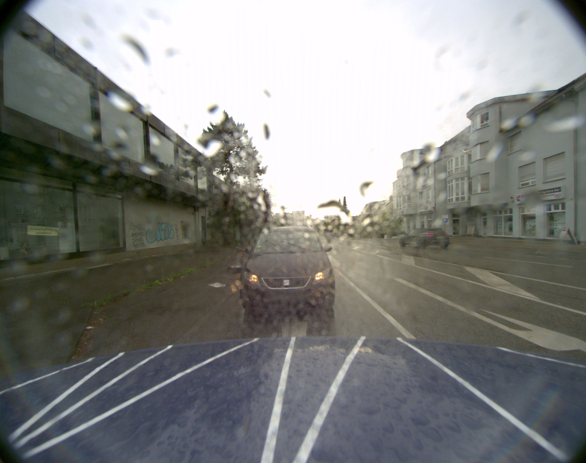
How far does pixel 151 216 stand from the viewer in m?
11.9

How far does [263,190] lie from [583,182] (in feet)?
92.3

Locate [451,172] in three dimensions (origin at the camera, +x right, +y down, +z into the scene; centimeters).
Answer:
(1664, -647, 2175)

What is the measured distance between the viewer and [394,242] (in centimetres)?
2438

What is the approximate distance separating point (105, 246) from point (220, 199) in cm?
1064

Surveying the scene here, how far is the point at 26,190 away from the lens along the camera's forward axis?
7.65 metres

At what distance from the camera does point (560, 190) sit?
43.6ft

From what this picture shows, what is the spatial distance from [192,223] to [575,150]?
85.3 feet

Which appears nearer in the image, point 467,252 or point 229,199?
point 467,252

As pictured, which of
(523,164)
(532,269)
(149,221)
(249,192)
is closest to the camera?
(532,269)

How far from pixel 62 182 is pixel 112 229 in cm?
456

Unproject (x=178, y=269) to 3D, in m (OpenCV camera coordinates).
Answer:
(-4.88, 1.51, 8.71)

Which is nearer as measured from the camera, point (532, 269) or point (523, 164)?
point (532, 269)

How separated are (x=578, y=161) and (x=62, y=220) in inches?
1043

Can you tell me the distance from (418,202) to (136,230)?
104 ft

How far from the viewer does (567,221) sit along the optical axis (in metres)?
13.1

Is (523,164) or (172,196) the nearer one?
(172,196)

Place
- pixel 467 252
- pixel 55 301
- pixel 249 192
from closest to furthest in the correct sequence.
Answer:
pixel 55 301 → pixel 467 252 → pixel 249 192

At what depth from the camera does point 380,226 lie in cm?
4899

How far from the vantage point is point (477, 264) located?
8.77 m

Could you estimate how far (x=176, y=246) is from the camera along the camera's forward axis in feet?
46.7

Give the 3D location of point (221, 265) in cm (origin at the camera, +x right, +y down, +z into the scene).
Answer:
(-371, 161, 1050)

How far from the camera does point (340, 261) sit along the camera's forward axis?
11.0 meters
